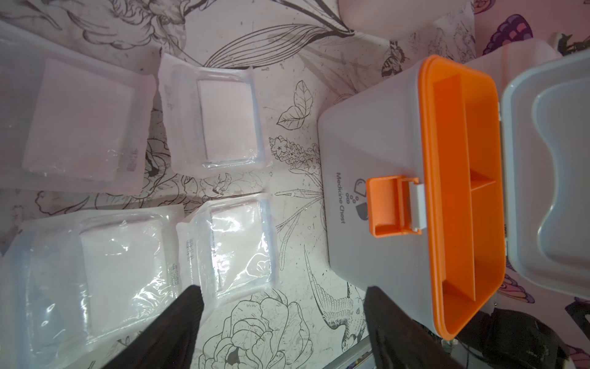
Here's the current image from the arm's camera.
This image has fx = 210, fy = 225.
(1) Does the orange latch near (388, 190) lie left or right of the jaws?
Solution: Hmm, right.
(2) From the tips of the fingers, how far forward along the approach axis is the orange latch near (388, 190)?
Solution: 8.6 centimetres ahead.
